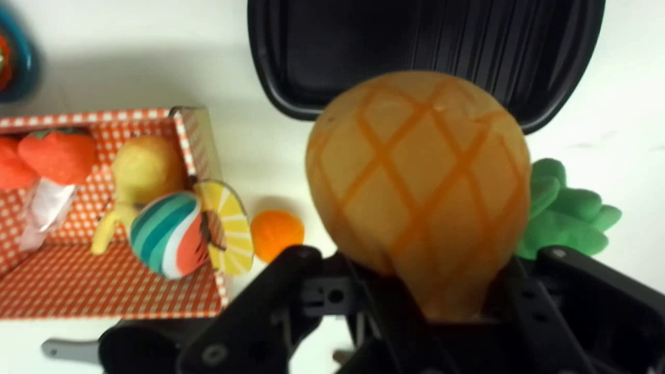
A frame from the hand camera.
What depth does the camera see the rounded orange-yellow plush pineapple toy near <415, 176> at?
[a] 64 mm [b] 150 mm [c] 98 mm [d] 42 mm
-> c
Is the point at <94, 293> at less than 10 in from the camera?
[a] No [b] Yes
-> a
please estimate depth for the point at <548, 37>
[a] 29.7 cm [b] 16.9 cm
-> a
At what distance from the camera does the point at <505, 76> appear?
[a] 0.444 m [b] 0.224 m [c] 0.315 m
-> c
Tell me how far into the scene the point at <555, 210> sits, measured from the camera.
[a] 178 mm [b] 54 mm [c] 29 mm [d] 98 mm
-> a
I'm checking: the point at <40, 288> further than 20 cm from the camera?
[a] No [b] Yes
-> b
